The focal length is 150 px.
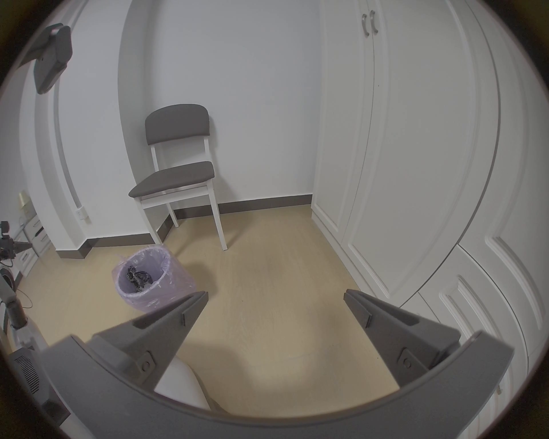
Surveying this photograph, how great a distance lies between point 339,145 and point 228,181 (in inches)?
29.90

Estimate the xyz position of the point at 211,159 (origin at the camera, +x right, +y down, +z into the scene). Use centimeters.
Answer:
(-40.4, -39.0, 86.9)

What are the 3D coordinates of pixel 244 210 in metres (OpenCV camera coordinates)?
(-0.238, -0.077, 1.166)

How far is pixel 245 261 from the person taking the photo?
2.468 feet

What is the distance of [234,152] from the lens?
0.917 m

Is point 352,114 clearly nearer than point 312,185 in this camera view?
Yes

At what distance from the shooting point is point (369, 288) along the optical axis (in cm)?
53.2

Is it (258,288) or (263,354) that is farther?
(258,288)

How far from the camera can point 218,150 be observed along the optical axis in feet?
2.907

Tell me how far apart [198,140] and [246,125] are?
1.044 ft

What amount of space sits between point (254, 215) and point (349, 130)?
839 mm

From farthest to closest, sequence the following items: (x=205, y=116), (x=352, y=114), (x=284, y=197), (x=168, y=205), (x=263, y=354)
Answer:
(x=284, y=197) → (x=168, y=205) → (x=205, y=116) → (x=352, y=114) → (x=263, y=354)

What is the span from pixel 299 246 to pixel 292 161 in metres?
0.610

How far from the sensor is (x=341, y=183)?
65.2cm

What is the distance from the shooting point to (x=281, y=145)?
0.953m

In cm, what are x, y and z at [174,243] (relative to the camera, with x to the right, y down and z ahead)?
(-64.9, 15.7, 84.2)

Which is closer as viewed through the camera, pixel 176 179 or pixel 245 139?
pixel 176 179

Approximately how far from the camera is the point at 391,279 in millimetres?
411

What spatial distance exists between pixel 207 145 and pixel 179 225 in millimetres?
622

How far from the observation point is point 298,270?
0.707 m

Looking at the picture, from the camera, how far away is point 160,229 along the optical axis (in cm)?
84.0

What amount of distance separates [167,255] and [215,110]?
85.1 cm

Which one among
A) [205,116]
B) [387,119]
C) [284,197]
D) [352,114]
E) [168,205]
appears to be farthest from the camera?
[284,197]
